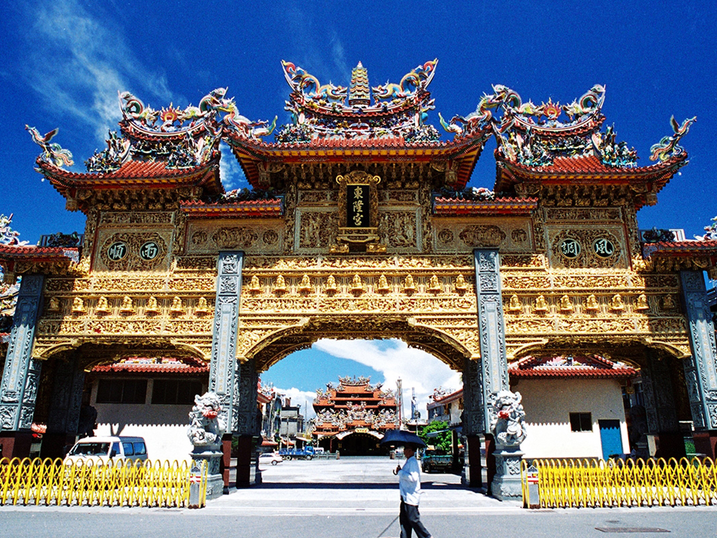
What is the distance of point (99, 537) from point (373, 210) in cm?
984

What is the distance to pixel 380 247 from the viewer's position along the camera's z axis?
46.5 feet

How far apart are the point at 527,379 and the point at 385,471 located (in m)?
10.2

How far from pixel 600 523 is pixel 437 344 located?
25.2 feet

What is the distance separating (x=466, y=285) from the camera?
1391 cm

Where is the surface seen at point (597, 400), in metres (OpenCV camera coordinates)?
(9.51, 5.23, 20.85)

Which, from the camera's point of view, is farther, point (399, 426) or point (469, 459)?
point (399, 426)

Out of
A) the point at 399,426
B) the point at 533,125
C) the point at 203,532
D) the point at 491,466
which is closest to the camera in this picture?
the point at 203,532

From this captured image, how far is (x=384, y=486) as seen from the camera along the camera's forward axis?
15912mm

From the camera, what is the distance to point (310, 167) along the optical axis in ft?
48.4

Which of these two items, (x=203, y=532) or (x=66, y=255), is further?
(x=66, y=255)

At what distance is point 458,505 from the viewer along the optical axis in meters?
11.1

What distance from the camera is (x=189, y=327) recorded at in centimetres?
1377

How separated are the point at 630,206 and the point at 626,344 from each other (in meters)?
3.94

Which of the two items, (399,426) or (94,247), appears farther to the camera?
(399,426)

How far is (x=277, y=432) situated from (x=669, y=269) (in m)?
60.5

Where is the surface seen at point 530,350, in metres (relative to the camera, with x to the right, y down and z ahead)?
(4.45, 2.10, 13.56)

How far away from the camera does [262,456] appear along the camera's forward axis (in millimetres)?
41241

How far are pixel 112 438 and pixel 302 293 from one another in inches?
260

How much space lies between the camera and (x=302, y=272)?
555 inches

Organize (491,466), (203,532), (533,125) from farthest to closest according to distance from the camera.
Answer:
1. (533,125)
2. (491,466)
3. (203,532)

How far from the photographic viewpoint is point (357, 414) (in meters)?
50.9

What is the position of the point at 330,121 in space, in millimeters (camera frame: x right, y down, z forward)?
(-861, -4493, 15924)
